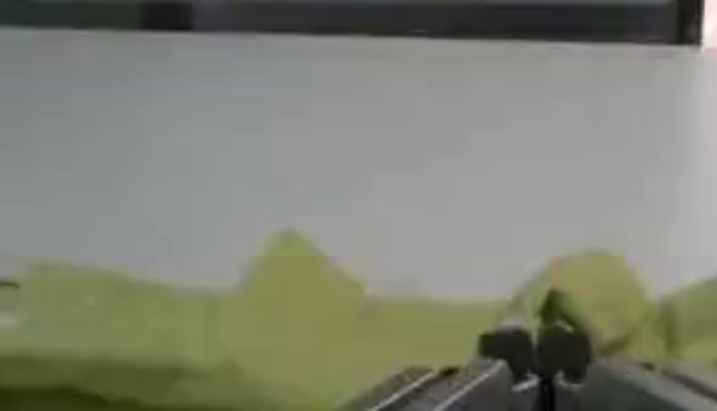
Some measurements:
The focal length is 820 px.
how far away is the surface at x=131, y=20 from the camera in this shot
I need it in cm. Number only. 148.0
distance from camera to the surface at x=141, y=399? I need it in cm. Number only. 26.9
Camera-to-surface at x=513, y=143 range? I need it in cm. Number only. 41.1
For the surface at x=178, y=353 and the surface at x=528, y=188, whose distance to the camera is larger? surface at x=528, y=188
